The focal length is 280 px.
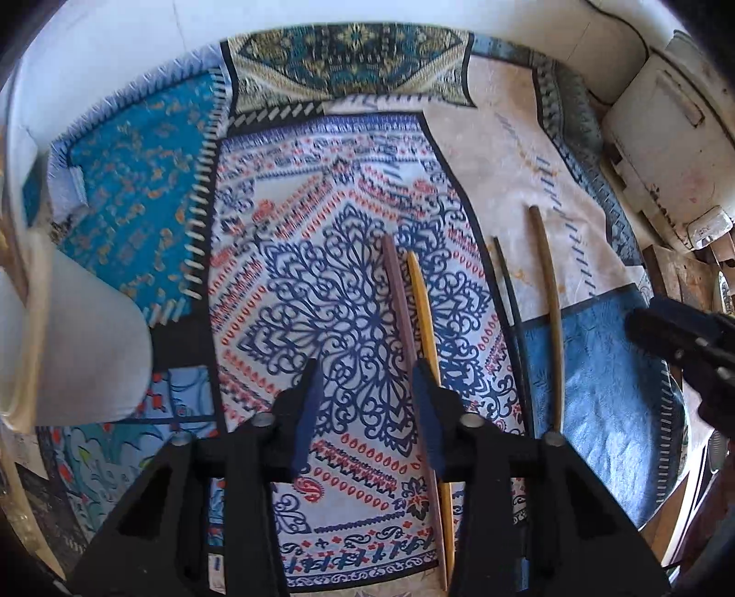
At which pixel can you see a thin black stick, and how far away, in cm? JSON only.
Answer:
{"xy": [515, 312], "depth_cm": 16.2}

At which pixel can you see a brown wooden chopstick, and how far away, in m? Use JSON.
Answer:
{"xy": [556, 323], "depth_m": 0.161}

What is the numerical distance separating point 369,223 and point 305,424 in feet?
0.404

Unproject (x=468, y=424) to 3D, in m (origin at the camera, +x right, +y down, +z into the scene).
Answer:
(0.030, 0.039, 0.075)

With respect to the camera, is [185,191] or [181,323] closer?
[181,323]

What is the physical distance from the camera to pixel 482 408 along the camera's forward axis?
0.142 meters

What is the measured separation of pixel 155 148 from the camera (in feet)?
0.574

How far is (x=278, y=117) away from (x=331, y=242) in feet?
0.439

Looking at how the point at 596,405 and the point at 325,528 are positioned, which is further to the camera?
the point at 596,405

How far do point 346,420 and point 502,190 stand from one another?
193mm

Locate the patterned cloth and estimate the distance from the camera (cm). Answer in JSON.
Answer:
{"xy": [340, 284], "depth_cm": 15.5}

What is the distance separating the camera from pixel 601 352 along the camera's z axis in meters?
0.162

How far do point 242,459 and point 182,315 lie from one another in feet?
0.376

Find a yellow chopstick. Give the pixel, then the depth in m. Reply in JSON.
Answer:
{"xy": [424, 316], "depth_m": 0.152}

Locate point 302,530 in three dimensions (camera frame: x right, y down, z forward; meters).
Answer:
(-0.035, 0.128, 0.111)

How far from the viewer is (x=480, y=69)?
218mm

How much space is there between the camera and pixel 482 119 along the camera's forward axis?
0.729 ft

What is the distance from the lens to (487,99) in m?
0.237

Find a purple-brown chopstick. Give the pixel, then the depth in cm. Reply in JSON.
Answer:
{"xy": [403, 330], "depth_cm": 14.9}

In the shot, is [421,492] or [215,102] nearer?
[421,492]

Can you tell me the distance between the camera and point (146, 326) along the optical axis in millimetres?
131

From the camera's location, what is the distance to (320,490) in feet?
0.394
